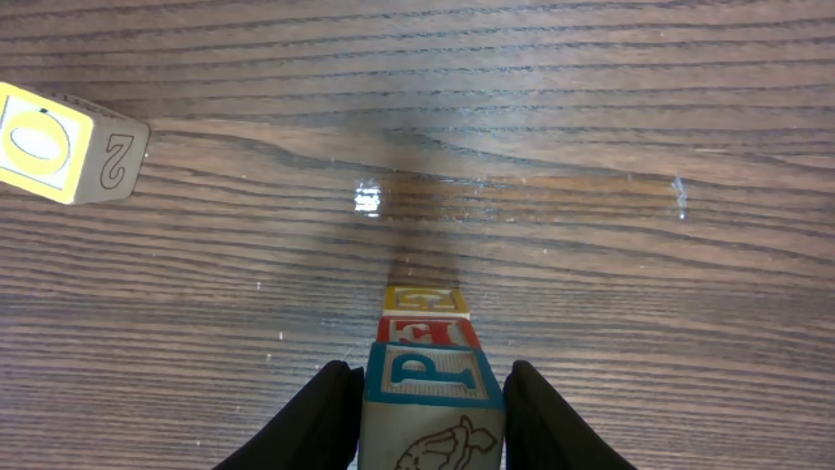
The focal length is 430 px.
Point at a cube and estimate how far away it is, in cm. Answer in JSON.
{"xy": [433, 402], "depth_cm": 8.6}
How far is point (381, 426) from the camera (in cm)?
8.4
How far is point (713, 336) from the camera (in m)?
0.179
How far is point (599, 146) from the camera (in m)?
0.165
